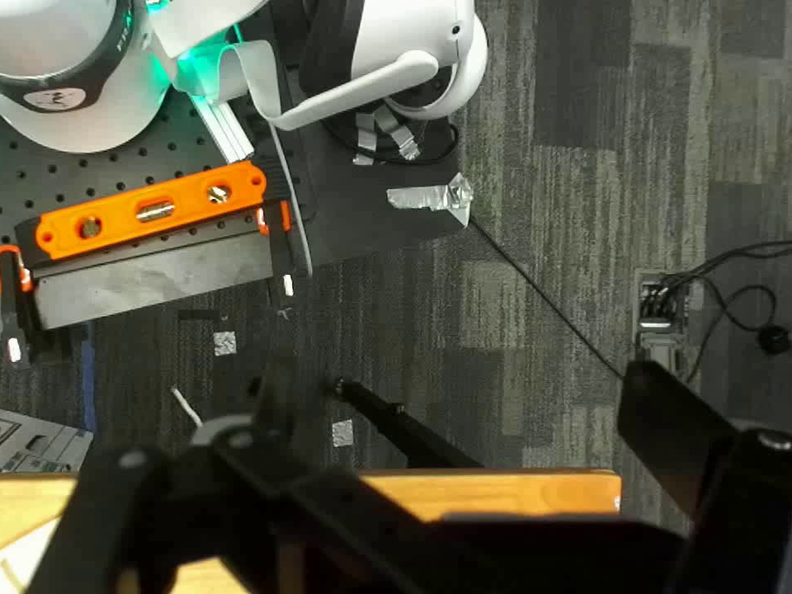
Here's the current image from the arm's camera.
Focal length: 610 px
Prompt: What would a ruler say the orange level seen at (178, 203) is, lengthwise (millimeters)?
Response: About 201 millimeters.

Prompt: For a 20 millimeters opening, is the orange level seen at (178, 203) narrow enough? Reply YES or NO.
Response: NO.

